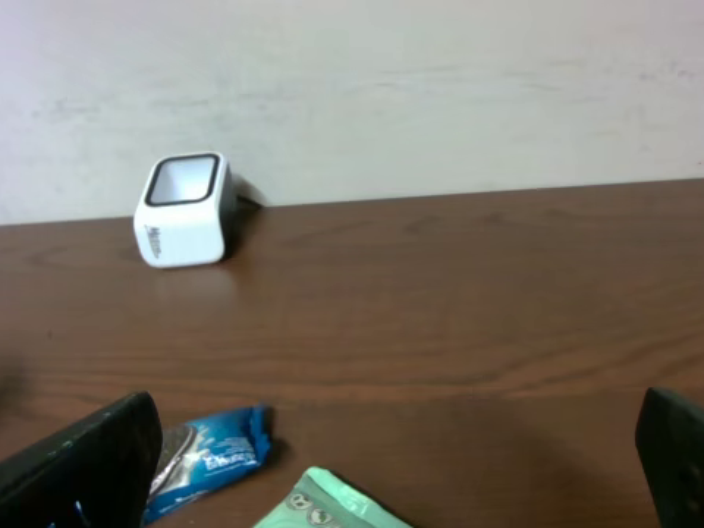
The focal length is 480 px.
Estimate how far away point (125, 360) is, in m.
0.382
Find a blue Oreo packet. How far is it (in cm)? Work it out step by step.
Pixel: (214, 448)
Edge pixels: (184, 424), (216, 489)
Size in pixels = sqrt((216 - 184)^2 + (489 - 424)^2) = 72 px
True size ≈ 4.1 cm
Depth = focal length * true size / size in pixels = 480 * 4.1 / 72 = 27.3 cm
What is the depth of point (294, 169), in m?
0.607
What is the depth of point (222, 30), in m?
0.526
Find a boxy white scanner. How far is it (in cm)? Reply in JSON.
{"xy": [185, 211], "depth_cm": 48.2}
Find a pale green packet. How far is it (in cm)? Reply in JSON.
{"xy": [323, 503], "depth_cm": 24.6}
